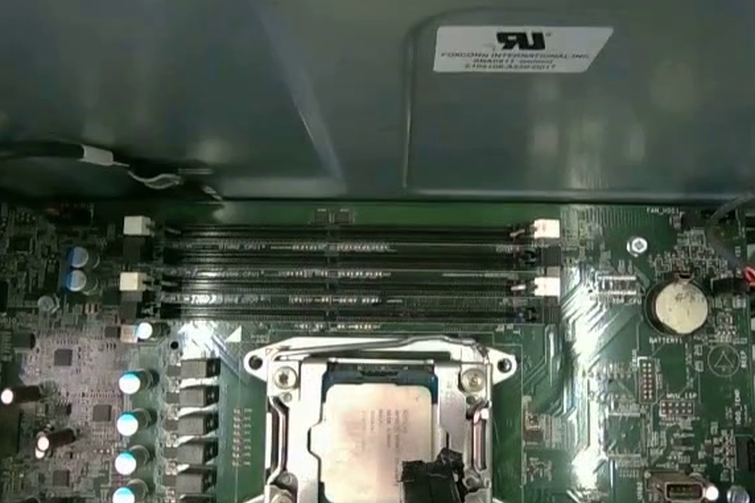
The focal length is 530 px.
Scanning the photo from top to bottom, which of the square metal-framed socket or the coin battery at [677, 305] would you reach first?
the coin battery

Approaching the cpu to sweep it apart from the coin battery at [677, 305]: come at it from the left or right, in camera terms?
right

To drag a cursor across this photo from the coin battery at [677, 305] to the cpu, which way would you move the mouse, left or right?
left

